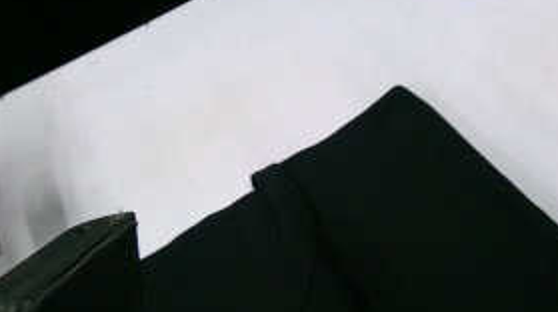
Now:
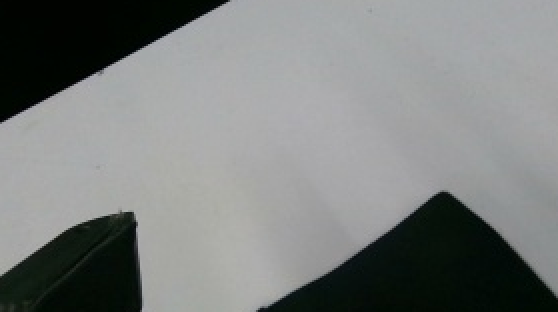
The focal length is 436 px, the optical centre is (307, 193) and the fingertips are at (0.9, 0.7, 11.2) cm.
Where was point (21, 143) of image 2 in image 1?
[87, 75]
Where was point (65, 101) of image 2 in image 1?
[118, 45]
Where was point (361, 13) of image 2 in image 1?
out of view
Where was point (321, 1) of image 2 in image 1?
out of view
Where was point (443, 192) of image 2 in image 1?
[399, 86]
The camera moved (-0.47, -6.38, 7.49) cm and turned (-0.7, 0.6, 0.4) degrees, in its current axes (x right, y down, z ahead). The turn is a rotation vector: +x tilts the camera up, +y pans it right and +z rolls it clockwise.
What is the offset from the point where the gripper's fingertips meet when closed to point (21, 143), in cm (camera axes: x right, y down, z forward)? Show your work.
Match in image 1: (87, 75)
Lens distortion: small
Corrected for the turn = (87, 75) rotated by (0.7, -0.6, -0.4) degrees = (80, 70)
Parallax in y = 70 - 143 = -73 px
Pixels from centre = 70 - 193 = -123 px
Depth = (focal length * move down - pixels from centre * move ahead) / parallax = (436 * (-6.38) - (-123) * 7.49) / (-73) = (-2781.68 - (-921.27)) / (-73) = -1860.41 / (-73) = 25.5 cm
Right of the camera: about -16.9 cm
Down from the camera: about -3.0 cm
From the fingertips = (right, down, depth) - fingertips = (-16.9, -3.0, 25.5) - (0.9, 0.7, 11.2) = (-17.8, -3.7, 14.3) cm
Between the fingers? no
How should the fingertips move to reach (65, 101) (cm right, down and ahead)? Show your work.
Match in image 1: (118, 45)
Lens distortion: small
Corrected for the turn = (118, 45) rotated by (0.7, -0.6, -0.4) degrees = (111, 40)
Parallax in y = 40 - 101 = -61 px
Pixels from centre = 40 - 193 = -153 px
Depth = (focal length * move down - pixels from centre * move ahead) / parallax = (436 * (-6.38) - (-153) * 7.49) / (-61) = (-2781.68 - (-1145.97)) / (-61) = -1635.71 / (-61) = 26.8 cm
Right of the camera: about -15.1 cm
Down from the camera: about -5.7 cm
From the fingertips = (right, down, depth) - fingertips = (-15.1, -5.7, 26.8) - (0.9, 0.7, 11.2) = (-16.0, -6.4, 15.6) cm
Between the fingers? no
